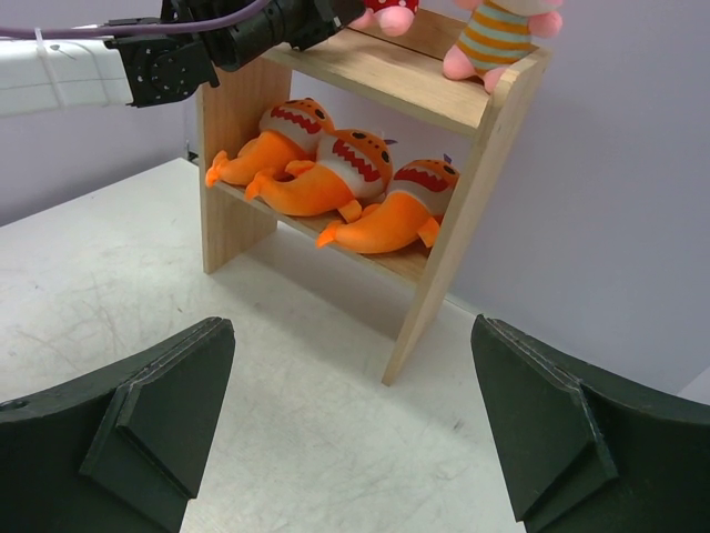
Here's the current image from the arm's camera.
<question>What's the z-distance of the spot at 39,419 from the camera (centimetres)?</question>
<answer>6 centimetres.</answer>
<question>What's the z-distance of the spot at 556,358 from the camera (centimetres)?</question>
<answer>10 centimetres.</answer>
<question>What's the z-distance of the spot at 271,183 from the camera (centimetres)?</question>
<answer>59 centimetres.</answer>
